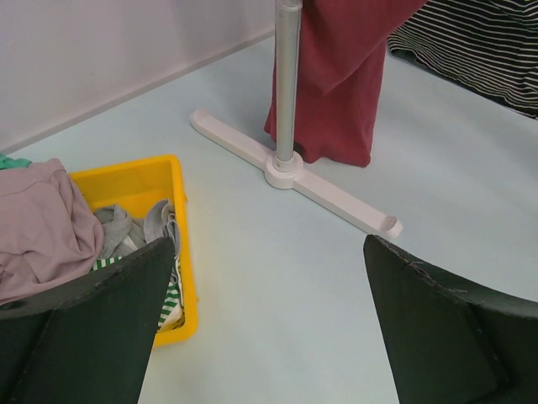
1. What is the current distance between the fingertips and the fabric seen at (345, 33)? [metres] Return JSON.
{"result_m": 0.254}
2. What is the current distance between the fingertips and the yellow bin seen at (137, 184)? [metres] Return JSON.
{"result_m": 0.383}
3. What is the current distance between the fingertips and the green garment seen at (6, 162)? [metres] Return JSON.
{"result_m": 0.439}
